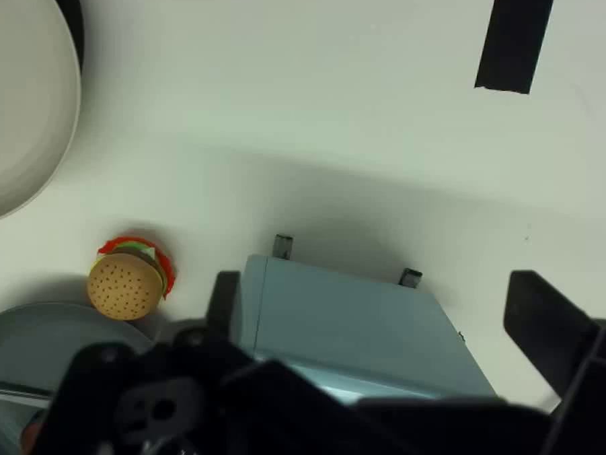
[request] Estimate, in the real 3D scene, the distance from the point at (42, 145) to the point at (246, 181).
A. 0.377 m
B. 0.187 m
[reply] B. 0.187 m
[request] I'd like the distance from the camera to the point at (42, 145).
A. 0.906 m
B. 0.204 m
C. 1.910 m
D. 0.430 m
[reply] D. 0.430 m
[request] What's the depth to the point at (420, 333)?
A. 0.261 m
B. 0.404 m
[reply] B. 0.404 m
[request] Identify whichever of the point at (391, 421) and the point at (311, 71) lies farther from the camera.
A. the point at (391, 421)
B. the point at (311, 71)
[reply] B. the point at (311, 71)
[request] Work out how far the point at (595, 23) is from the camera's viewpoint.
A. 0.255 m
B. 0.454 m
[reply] B. 0.454 m
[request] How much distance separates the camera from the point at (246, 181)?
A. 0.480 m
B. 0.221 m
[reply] A. 0.480 m
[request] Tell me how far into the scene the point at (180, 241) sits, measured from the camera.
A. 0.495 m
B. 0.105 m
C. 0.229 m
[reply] A. 0.495 m
